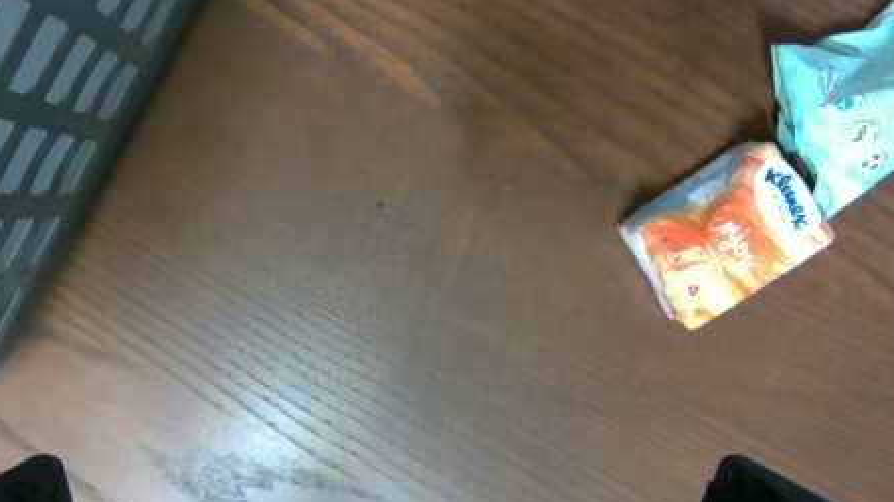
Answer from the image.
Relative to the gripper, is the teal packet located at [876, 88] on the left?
nope
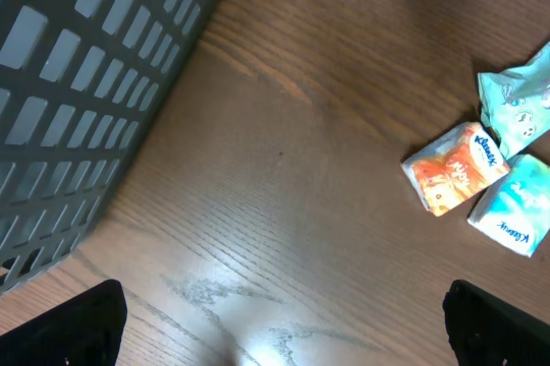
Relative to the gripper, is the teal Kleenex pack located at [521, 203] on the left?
nope
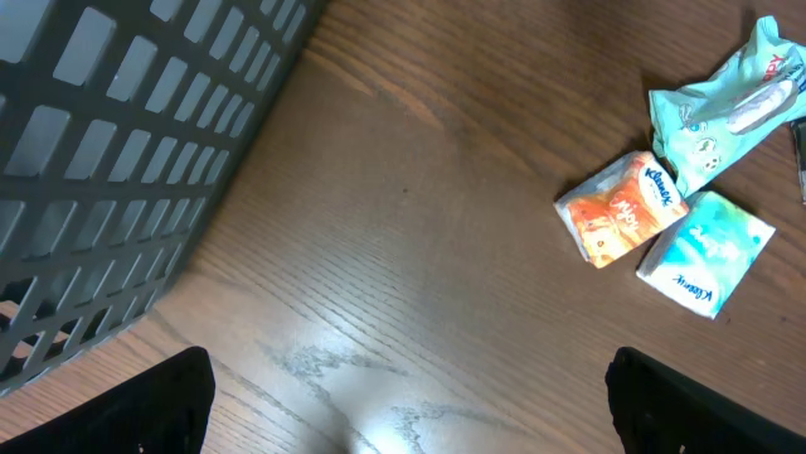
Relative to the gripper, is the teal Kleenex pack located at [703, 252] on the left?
nope
